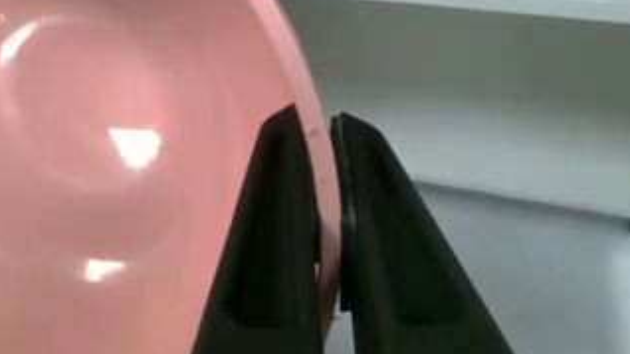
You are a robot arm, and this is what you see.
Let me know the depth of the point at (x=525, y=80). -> 0.599 m
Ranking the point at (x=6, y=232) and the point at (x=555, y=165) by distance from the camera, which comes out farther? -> The point at (x=555, y=165)
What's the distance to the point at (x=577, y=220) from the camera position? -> 0.679 m
